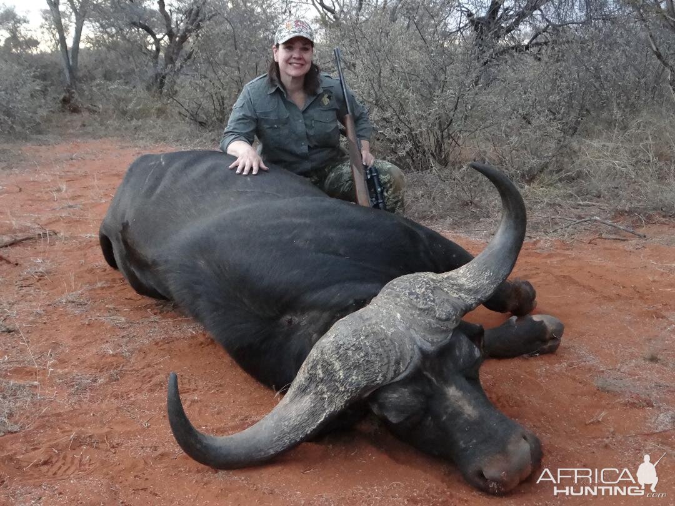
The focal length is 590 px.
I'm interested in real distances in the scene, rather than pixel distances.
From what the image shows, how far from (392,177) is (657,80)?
13.5 feet

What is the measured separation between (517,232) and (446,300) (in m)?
0.46

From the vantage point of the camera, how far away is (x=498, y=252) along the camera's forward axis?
233 centimetres

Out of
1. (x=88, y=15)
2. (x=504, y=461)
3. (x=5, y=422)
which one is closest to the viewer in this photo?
(x=504, y=461)

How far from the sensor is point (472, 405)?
2.02 m

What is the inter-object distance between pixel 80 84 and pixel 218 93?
594 cm

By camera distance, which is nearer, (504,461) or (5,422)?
(504,461)

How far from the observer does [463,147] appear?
628cm

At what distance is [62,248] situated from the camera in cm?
472

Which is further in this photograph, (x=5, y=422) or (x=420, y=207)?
(x=420, y=207)

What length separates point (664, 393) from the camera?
8.34 ft

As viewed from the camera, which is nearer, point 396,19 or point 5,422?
point 5,422

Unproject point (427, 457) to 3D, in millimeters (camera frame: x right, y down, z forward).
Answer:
(333, 759, 2191)

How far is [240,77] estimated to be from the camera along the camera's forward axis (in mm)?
9367

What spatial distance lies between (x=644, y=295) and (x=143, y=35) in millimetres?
12852

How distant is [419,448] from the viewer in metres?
2.14

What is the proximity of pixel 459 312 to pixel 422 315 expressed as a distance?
0.16 metres

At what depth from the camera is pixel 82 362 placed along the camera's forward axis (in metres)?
3.02

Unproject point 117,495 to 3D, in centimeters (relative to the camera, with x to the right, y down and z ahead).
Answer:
(-76, 84, 205)

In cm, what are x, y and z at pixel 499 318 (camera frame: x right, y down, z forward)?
(91, 37, 333)

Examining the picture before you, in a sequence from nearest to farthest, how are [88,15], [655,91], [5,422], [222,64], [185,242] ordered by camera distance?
[5,422]
[185,242]
[655,91]
[222,64]
[88,15]

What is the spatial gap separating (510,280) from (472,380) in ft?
4.36

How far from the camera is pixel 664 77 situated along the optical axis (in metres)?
6.63
